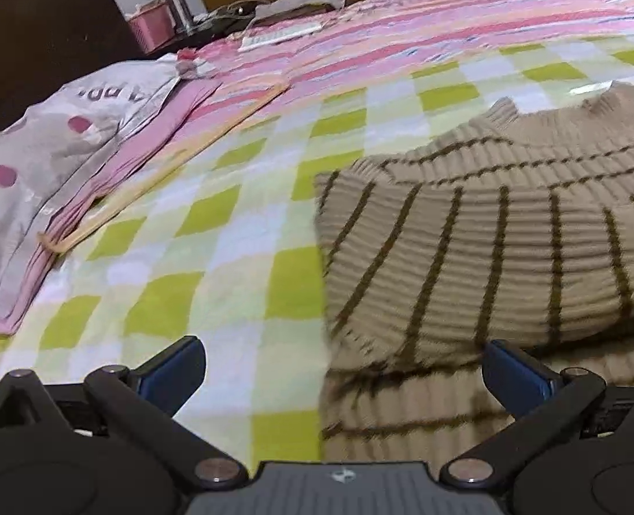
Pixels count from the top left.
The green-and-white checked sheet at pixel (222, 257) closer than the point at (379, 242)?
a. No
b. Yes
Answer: a
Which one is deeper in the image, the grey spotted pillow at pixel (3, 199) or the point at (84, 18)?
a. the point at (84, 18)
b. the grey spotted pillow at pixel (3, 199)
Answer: a
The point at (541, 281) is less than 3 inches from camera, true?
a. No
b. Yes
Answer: a
